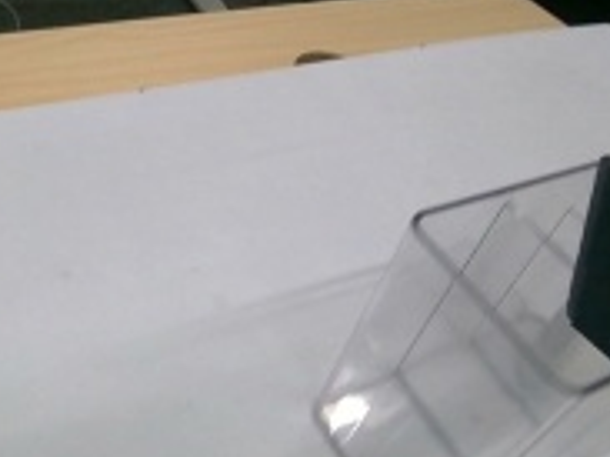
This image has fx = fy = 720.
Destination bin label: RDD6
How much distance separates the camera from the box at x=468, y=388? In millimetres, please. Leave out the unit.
208
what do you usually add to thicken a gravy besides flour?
cornstarch
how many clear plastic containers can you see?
one
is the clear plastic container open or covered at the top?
open
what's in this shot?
A clear plastic container sits on a white surface with a light wood strip behind it and a dark gripper part at the right edge.
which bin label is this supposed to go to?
RDD6
